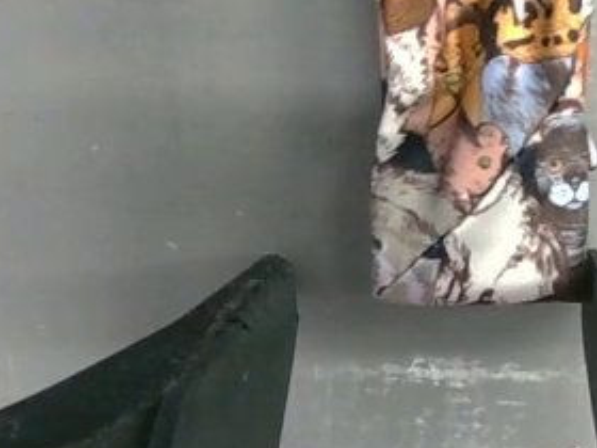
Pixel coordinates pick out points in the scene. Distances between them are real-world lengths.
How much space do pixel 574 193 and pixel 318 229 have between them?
0.048 meters

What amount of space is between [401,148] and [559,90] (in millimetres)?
26

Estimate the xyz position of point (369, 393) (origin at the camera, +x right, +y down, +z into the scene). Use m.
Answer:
(0.014, 0.032, 0.160)

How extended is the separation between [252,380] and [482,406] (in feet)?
0.189

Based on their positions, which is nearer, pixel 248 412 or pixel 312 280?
pixel 248 412

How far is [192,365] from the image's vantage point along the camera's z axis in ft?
0.321

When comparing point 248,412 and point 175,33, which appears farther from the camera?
point 175,33

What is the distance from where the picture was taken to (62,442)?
0.075 metres

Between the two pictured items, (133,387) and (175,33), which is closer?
(133,387)

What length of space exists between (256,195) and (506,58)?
5.3 centimetres

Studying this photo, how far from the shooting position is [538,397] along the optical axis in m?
0.155

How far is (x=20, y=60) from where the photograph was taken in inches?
5.84

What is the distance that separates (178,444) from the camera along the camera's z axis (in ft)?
0.293

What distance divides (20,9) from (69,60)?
0.037 feet

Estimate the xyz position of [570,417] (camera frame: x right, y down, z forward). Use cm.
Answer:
(5.2, 3.7, 15.6)

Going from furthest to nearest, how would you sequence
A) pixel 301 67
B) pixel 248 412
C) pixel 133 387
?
1. pixel 301 67
2. pixel 248 412
3. pixel 133 387

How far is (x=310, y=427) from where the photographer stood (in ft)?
0.538

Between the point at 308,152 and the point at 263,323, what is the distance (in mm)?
35

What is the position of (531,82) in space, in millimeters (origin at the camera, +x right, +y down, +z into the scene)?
(34, -21, 118)

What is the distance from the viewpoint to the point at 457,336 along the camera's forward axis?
0.504 feet

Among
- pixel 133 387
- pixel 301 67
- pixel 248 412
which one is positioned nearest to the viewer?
pixel 133 387

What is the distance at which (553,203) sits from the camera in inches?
4.84

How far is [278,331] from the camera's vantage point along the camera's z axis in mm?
136
